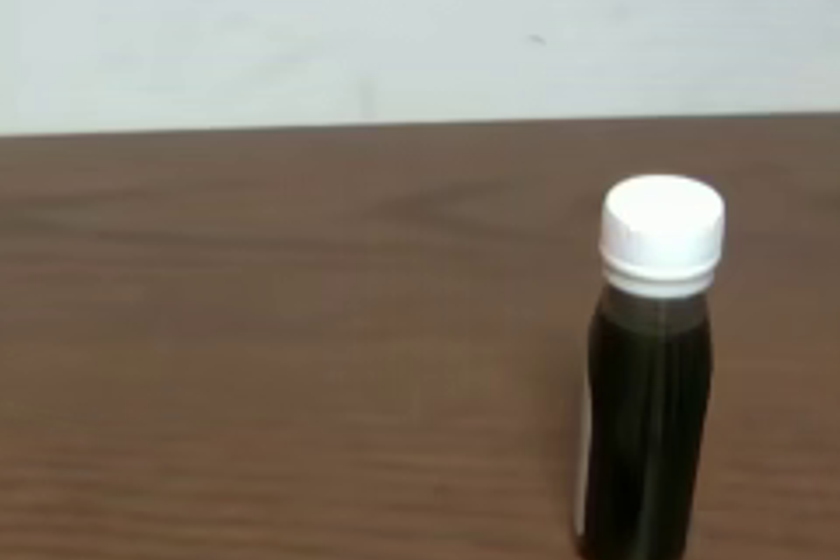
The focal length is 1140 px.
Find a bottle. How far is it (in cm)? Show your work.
Location: (645, 337)
Endpoints: (589, 372), (708, 382)
Size in pixels = sqrt((708 - 589)^2 + (382 - 372)^2) = 119 px
Real size: about 3.1 cm
Depth = focal length * real size / size in pixels = 1140 * 3.1 / 119 = 29.7 cm
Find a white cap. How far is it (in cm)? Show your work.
Location: (659, 211)
Endpoints: (603, 236), (722, 236)
Size in pixels = 722 - 603 = 119 px
Real size: about 2.8 cm
Depth = focal length * real size / size in pixels = 1140 * 2.8 / 119 = 26.8 cm
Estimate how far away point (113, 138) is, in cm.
60.7
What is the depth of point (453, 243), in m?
0.493
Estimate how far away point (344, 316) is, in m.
0.452
